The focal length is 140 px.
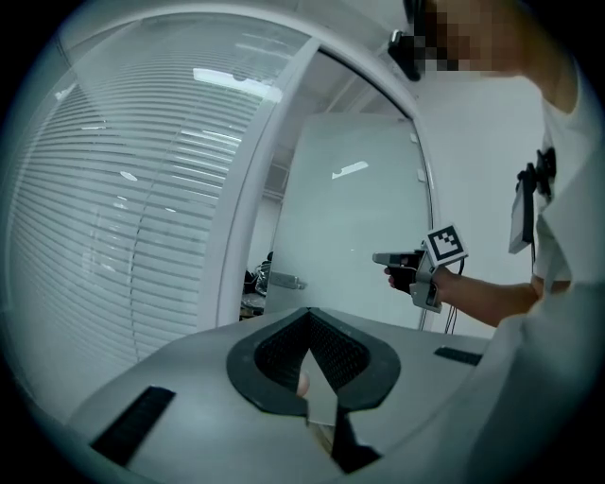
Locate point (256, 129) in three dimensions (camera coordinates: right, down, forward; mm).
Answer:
(-98, -225, 239)

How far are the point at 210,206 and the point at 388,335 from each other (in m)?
0.272

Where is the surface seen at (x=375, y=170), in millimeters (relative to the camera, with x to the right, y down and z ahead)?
(416, -407, 745)

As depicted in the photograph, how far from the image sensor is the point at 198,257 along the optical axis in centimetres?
19.6

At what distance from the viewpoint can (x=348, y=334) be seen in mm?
71

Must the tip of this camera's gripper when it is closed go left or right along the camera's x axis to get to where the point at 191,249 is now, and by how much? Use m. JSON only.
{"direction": "left", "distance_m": 0.191}

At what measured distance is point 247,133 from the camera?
0.764ft

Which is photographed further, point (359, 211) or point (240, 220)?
point (359, 211)

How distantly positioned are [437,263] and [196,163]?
45.2 cm

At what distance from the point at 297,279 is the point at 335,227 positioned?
0.353 metres

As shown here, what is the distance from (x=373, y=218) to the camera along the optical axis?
70.5 cm

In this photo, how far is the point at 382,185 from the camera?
717mm

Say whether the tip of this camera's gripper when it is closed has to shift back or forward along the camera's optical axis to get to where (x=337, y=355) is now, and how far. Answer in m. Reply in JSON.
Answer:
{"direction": "back", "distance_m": 0.037}

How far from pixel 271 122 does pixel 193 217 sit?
0.250m

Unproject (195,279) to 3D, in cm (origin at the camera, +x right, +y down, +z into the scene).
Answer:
(-17.7, 6.4, 19.3)

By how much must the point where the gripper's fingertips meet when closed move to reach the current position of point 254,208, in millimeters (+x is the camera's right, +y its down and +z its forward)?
(-95, -107, 127)

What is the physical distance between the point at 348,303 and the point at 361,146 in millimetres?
940

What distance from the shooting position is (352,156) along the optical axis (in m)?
0.809

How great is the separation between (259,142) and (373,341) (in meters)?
0.328

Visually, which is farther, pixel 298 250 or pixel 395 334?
pixel 298 250

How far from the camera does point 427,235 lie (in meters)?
0.215

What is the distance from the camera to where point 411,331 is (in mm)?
68

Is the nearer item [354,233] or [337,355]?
[337,355]

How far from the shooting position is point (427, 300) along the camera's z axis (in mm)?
201

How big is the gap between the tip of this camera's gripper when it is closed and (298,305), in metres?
0.698

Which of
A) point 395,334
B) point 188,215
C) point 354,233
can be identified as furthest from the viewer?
point 354,233

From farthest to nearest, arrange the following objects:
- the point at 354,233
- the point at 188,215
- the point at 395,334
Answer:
the point at 354,233
the point at 188,215
the point at 395,334
